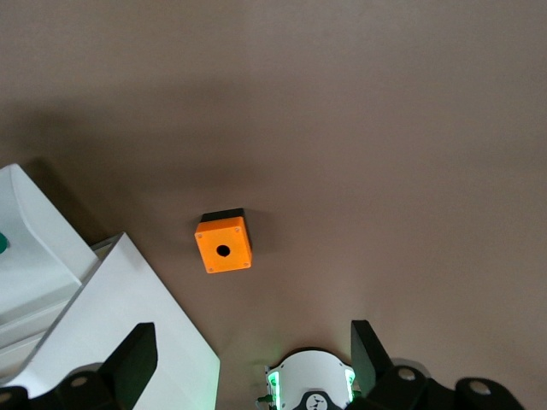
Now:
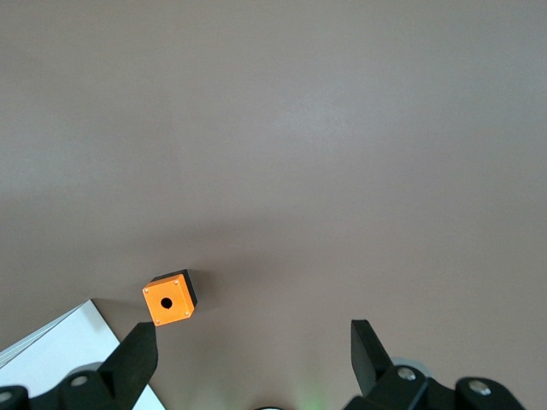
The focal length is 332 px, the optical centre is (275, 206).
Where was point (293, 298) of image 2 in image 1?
[364, 250]
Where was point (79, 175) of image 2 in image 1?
[106, 74]
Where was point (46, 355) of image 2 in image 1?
[92, 312]
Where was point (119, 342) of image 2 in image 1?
[159, 279]
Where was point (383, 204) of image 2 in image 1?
[502, 154]
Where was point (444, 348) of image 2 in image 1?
[510, 311]
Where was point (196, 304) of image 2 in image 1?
[252, 248]
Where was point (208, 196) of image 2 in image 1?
[282, 122]
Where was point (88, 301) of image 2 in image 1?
[123, 234]
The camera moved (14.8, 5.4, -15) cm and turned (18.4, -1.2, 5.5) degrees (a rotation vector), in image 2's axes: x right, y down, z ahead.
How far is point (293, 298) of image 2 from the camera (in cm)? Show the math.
Same point in image 1: (364, 250)
Lens distortion: small
Without the rotation = (364, 250) rotated by (-18.4, 1.2, -5.5) degrees = (390, 358)
Shift in x = 390 - 293 = 97 px
Pixels from centre = 390 - 275 = 115 px
Depth = (focal length × move right - pixels from centre × move ahead) / shift = (332 × 14.8 - 115 × (-15)) / 97 = (4913.6 - (-1725)) / 97 = 6638.6 / 97 = 68.4 cm
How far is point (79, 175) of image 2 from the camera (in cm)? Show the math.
Same point in image 1: (106, 74)
Lens distortion: small
Without the rotation = (106, 74) rotated by (-18.4, 1.2, -5.5) degrees = (119, 202)
Shift in x = 119 - 79 = 40 px
Pixels from centre = 119 - 275 = -156 px
Depth = (focal length × move right - pixels from centre × move ahead) / shift = (332 × 14.8 - (-156) × (-15)) / 40 = (4913.6 - 2340) / 40 = 2573.6 / 40 = 64.3 cm
